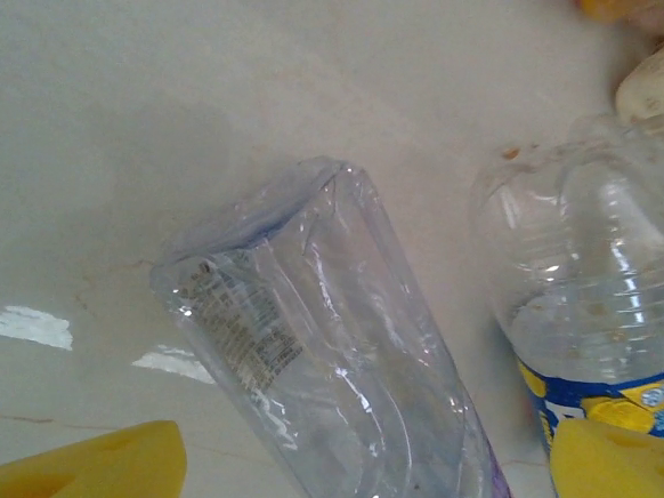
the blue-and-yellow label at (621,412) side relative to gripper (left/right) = Right
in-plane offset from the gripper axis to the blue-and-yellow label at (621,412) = Right: 7.4 centimetres; down: 2.1 centimetres
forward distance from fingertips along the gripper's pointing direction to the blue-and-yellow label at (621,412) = 3.0 centimetres
